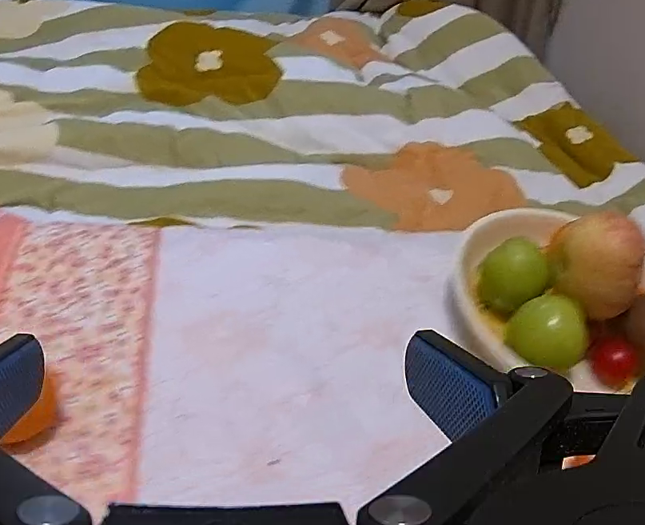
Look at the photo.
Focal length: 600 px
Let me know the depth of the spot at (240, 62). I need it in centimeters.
about 98.8 centimeters
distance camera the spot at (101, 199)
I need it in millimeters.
about 774 millimeters
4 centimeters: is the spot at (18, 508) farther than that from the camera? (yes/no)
yes
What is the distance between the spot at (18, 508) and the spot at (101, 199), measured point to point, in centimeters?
about 77.0 centimeters
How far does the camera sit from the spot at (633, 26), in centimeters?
about 117.9 centimeters
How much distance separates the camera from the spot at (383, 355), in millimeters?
about 396 millimeters
